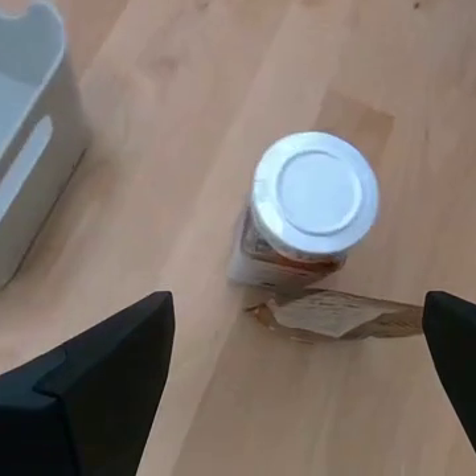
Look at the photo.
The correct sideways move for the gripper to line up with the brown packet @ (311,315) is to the right.
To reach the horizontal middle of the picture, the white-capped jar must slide left.
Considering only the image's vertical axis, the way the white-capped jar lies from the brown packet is up.
